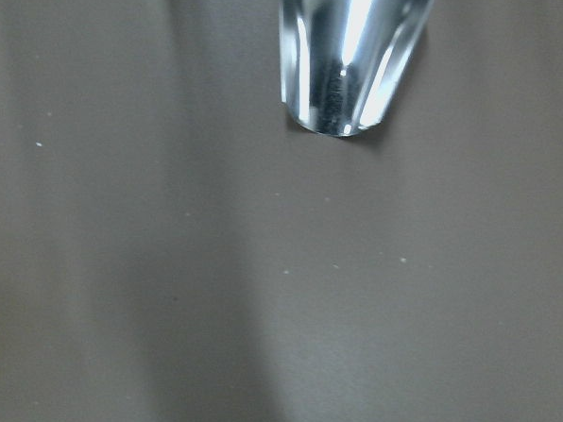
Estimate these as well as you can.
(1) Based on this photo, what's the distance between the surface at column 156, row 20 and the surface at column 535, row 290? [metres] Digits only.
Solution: 0.331
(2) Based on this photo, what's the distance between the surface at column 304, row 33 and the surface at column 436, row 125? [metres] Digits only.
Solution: 0.112
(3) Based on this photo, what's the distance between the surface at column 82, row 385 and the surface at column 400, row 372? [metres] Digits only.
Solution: 0.234
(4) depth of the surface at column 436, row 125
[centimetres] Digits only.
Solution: 30.9
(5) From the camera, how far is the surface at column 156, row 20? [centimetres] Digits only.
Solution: 31.2
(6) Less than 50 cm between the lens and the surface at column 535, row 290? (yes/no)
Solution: Yes
